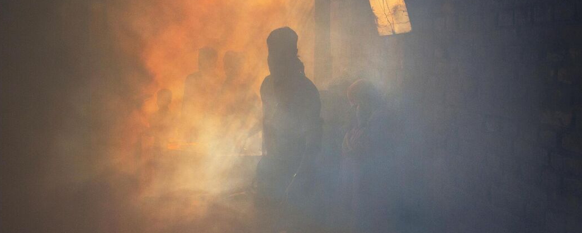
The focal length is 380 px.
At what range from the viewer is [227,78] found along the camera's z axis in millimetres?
10662

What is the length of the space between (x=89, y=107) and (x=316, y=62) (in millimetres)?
5146

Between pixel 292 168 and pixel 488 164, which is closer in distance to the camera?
pixel 488 164

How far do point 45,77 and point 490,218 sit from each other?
176 inches

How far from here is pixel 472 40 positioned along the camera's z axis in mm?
3783

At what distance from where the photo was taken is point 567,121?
2852mm

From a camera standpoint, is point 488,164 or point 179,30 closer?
point 488,164

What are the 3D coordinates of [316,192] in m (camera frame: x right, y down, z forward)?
(0.40, 1.13, 5.83)

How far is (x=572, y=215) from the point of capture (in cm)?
287

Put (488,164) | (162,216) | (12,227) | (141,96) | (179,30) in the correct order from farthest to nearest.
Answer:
(179,30) > (141,96) > (162,216) > (488,164) > (12,227)

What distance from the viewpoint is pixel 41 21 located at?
364cm

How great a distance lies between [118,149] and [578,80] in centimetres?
554

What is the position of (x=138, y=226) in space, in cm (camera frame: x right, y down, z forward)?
(-178, 129, 477)

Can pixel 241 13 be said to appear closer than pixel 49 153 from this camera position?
No

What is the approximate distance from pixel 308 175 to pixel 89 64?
10.7 ft

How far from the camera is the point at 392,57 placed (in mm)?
5159

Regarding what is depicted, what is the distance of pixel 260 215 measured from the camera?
5.34 m

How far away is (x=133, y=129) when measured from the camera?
21.1ft

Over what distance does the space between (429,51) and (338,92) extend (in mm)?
3212

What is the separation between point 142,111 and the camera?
23.9 feet

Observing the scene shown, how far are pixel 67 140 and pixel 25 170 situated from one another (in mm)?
1120

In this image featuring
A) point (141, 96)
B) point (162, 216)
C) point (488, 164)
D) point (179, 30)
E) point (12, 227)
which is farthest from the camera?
point (179, 30)

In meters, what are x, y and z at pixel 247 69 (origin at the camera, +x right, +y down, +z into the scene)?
(-1.26, -1.41, 11.47)
